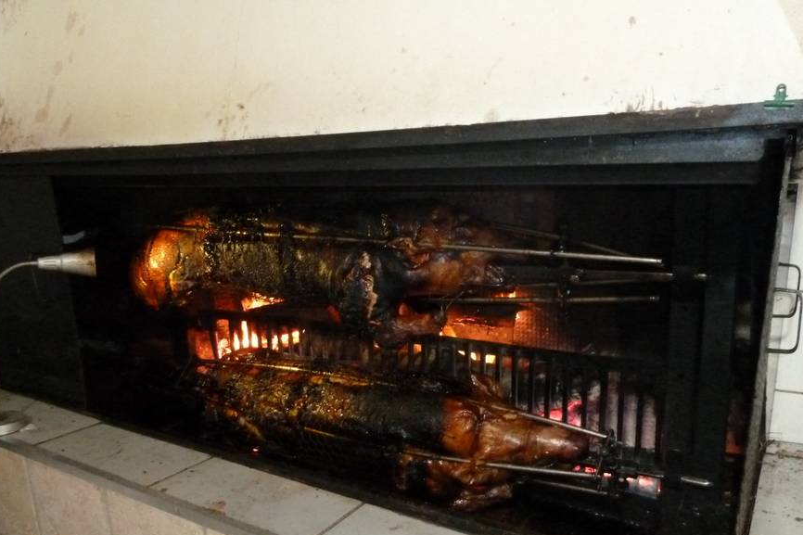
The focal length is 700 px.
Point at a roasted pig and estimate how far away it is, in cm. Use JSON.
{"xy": [389, 423], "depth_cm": 162.1}
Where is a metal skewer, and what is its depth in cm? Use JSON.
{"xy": [448, 248], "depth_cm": 151.7}
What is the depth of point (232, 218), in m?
1.81
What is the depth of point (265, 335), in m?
2.06
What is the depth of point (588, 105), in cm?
115.0
